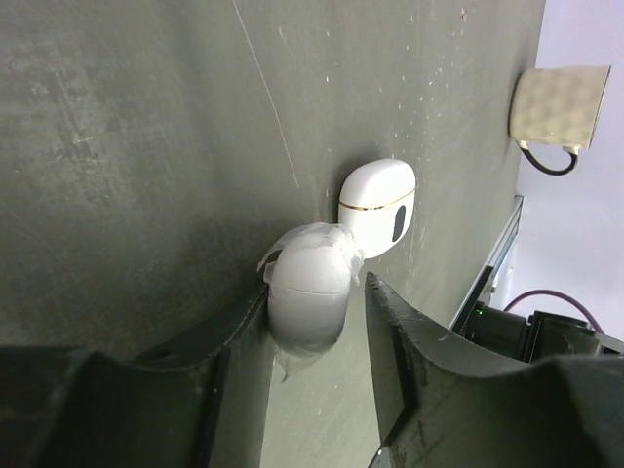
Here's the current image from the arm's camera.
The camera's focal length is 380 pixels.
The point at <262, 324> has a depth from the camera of 4.8 in.
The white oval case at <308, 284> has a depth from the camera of 4.2 in.
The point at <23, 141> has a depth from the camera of 3.1 in.
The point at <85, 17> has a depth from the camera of 3.2 in.
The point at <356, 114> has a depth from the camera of 7.0 in.
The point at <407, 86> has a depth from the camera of 8.5 in.
